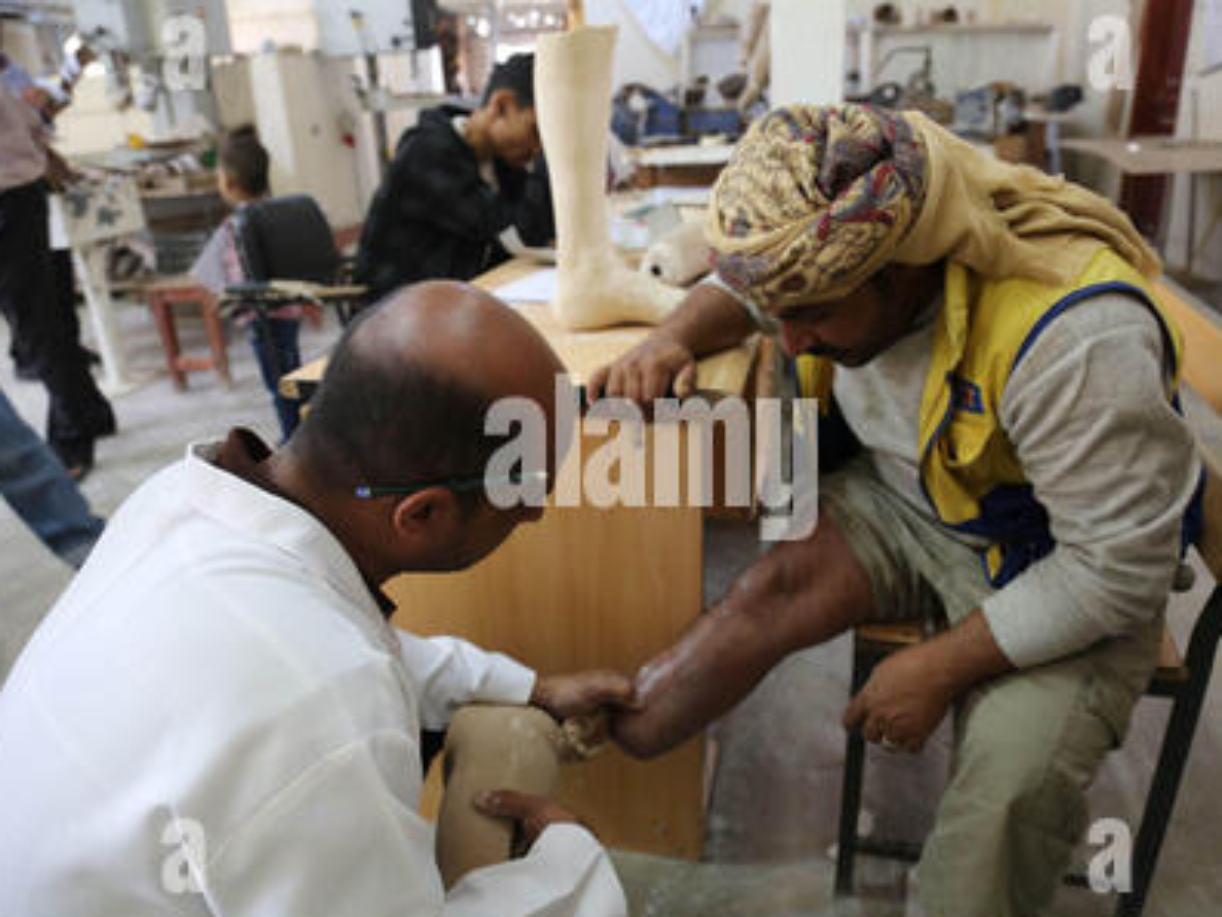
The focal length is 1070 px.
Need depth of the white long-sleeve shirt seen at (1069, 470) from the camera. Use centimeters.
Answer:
114.2 cm
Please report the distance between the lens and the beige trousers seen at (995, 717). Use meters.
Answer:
1.227 m
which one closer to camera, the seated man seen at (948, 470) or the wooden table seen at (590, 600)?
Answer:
the seated man
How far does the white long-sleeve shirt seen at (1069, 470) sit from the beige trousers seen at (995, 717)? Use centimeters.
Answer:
29.8 cm
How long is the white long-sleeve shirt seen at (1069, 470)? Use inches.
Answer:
23.0 in
